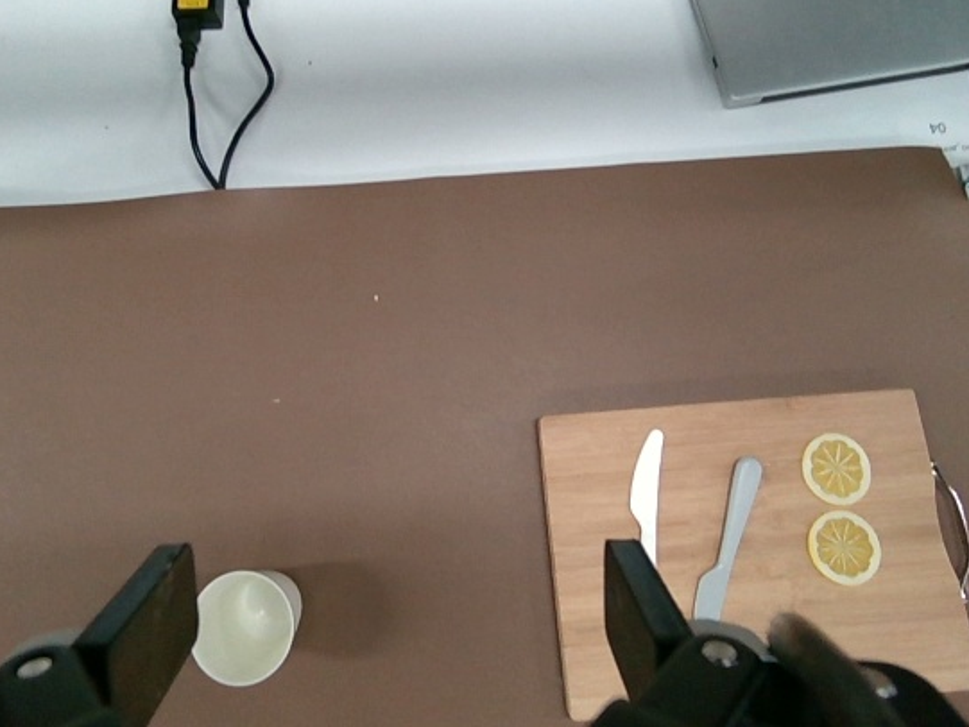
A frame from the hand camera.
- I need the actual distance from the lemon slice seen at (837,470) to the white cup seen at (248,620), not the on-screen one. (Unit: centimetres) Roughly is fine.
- The lemon slice seen at (837,470) and the white cup seen at (248,620) sit about 50 cm from each other.
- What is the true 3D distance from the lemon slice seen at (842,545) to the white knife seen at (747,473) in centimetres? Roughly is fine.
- The vector from the lemon slice seen at (842,545) to the white knife seen at (747,473) has a length of 9 cm.
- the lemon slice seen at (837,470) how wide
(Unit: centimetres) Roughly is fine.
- The lemon slice seen at (837,470) is approximately 6 cm in width.
